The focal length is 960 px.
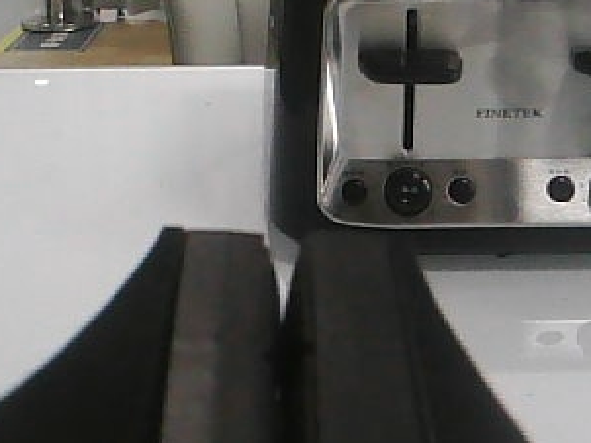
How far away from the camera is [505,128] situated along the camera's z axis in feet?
1.74

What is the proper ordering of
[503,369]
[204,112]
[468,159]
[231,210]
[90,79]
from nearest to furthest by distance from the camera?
1. [503,369]
2. [468,159]
3. [231,210]
4. [204,112]
5. [90,79]

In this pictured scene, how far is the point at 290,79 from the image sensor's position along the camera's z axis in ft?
1.72

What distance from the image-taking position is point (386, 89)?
0.52 m

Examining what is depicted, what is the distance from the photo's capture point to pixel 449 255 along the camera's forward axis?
0.57 meters

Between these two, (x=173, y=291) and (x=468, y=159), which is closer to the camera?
(x=173, y=291)

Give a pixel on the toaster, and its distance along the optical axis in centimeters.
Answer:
(505, 98), 52.3 centimeters

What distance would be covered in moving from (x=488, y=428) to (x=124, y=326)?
35mm

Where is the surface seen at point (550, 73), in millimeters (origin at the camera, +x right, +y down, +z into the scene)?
(139, -80, 517)

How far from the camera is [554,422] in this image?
44.0 cm

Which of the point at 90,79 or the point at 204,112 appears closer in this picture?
the point at 204,112

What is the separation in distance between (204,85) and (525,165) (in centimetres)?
41.0

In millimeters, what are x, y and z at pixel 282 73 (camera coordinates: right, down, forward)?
(-7, -82, 528)

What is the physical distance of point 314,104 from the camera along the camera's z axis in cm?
52.0

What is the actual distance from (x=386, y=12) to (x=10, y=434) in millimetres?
449

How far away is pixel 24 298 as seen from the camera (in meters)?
0.54

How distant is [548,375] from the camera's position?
471mm

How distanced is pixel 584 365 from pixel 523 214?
9.7cm
